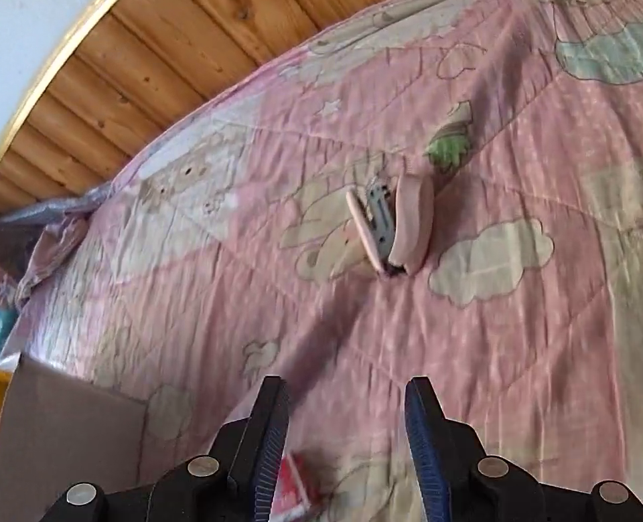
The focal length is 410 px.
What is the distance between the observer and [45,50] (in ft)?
1.403

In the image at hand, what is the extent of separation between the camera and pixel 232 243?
0.346m

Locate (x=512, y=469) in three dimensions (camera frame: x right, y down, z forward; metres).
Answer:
(0.038, 0.042, 0.069)

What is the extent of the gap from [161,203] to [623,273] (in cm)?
48.2

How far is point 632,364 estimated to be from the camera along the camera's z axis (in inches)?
5.27

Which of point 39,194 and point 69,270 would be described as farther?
point 39,194

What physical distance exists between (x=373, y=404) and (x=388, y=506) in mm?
54

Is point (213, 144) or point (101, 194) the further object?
point (101, 194)

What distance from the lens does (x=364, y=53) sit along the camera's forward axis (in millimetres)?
382

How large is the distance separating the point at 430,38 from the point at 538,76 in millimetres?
133

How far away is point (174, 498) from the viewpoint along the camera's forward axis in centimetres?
6.4

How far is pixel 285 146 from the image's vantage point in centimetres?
37.3

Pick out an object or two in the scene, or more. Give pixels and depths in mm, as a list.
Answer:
- staple box [295,491]: 186 mm
- pink stapler [393,227]: 226 mm

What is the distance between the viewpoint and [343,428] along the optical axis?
204 millimetres

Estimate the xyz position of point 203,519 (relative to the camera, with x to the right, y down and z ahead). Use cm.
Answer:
(-2.3, 4.8, 6.4)

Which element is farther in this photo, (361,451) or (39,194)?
(39,194)

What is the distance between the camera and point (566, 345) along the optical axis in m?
0.156

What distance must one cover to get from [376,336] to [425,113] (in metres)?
0.171
